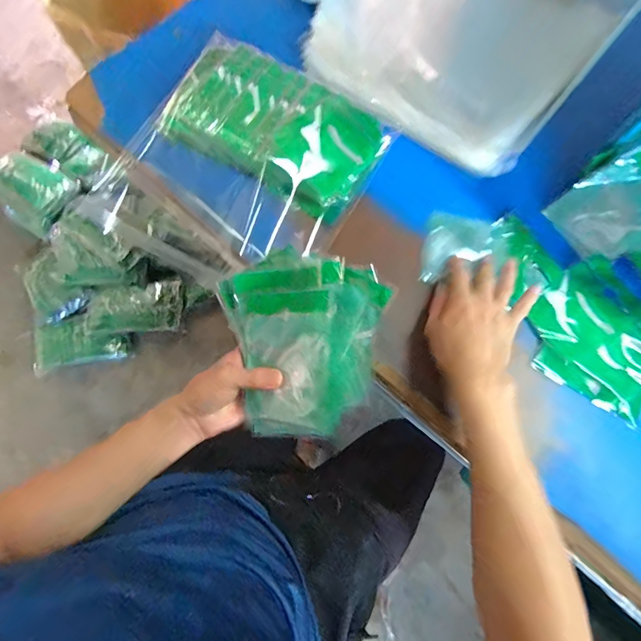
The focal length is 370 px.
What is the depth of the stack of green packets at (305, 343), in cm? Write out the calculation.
Endpoints: (293, 251), (293, 437)
Real size ≈ 19.0 cm
Apparent size = 437 − 251 = 186 px
Depth = focal length × real size / apparent size = 370 × 19.0 / 186 = 37.8 cm
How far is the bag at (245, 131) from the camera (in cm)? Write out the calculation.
Endpoints: (179, 81), (345, 209)
Real size ≈ 26.4 cm
Apparent size = √((345 − 179)² + (209 − 81)²) = 210 px
Depth = focal length × real size / apparent size = 370 × 26.4 / 210 = 46.5 cm
